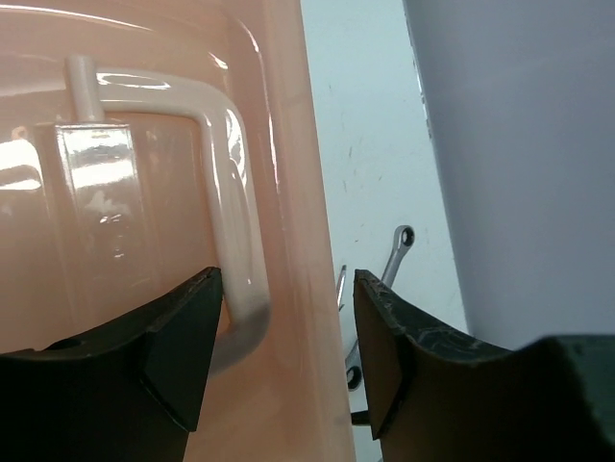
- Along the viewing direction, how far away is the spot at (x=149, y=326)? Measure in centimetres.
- 8.7 cm
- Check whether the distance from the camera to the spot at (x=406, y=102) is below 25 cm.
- No
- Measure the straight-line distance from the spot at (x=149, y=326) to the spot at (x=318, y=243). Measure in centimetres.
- 35.3 cm
